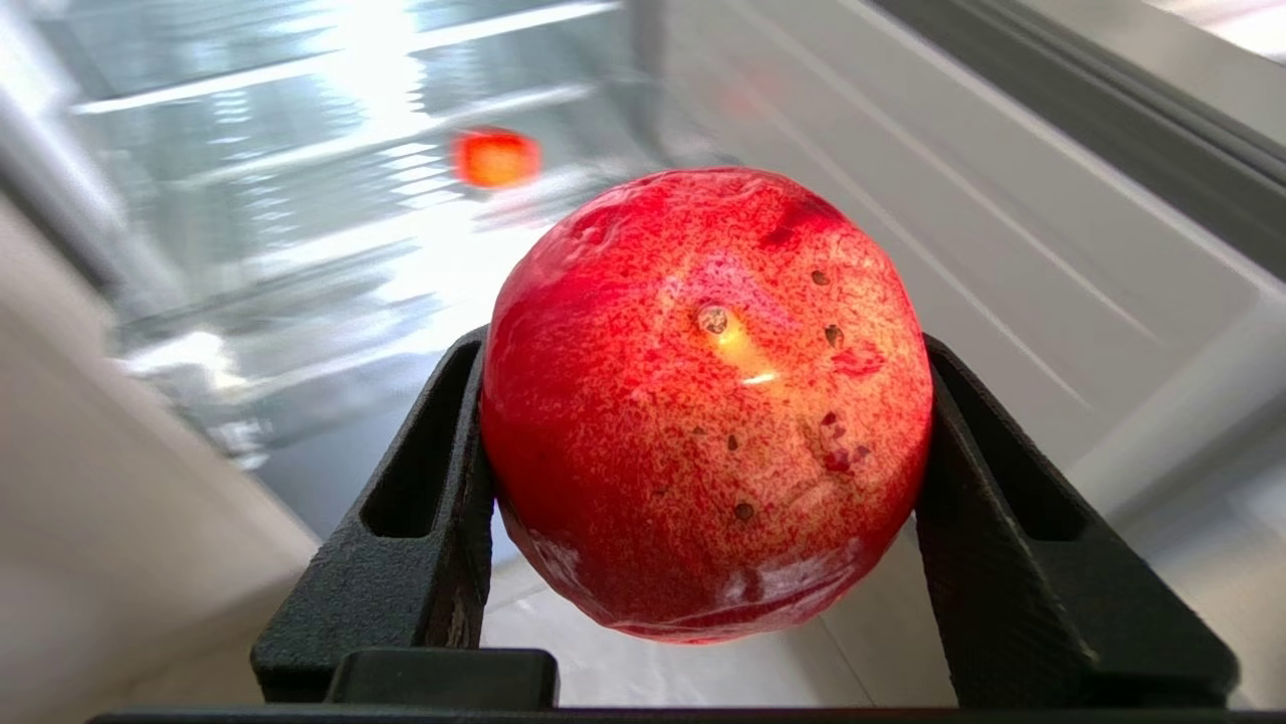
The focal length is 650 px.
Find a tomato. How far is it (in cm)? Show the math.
Pixel: (494, 158)
Edges: (450, 159), (542, 159)
Apparent span = 542 − 450 = 92 px
Physical span ≈ 10.1 cm
Distance from the camera = focal length × physical span ÷ apparent span = 650 × 10.1 ÷ 92 = 71.4 cm
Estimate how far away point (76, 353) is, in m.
0.644
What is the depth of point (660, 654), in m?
1.212
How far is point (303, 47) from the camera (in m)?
0.543
